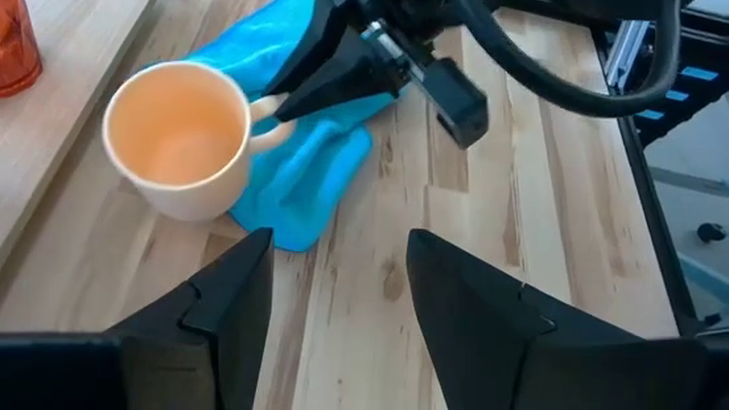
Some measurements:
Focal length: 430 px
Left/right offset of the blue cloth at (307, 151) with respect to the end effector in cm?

1.3 cm left

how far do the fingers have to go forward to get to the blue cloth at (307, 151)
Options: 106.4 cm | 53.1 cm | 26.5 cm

26.5 cm

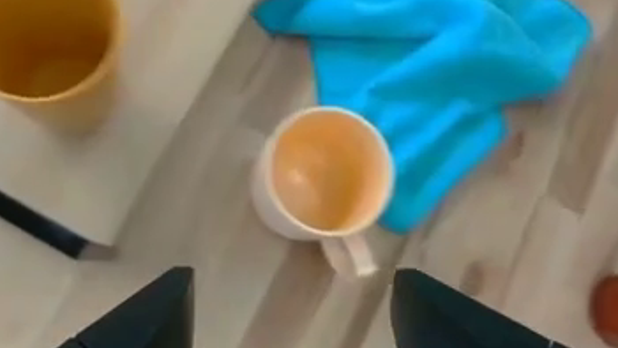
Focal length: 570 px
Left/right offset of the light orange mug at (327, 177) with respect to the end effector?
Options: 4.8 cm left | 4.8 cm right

4.8 cm right

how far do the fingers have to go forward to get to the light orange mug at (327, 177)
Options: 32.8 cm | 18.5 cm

32.8 cm

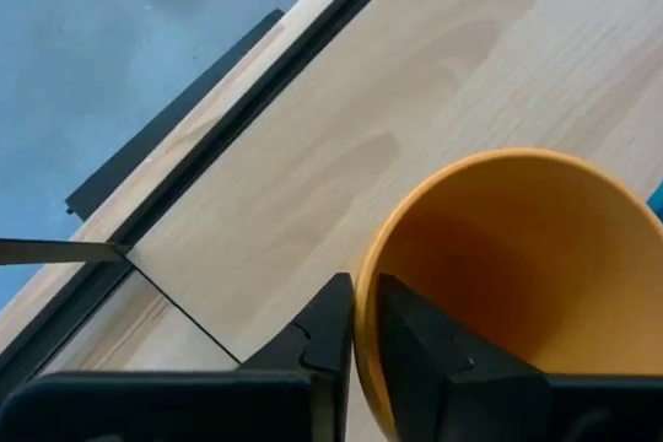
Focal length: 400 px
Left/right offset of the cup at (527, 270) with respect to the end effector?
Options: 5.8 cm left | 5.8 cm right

5.8 cm right

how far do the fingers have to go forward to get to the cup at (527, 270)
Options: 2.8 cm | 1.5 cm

2.8 cm

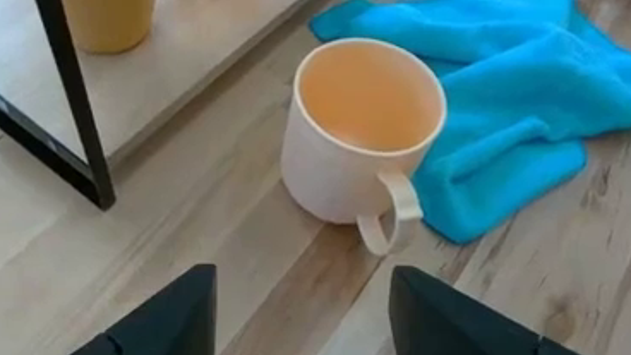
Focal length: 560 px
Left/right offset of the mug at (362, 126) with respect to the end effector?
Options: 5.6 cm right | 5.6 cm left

5.6 cm right

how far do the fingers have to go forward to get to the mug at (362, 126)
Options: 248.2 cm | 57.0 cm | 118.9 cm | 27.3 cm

27.3 cm

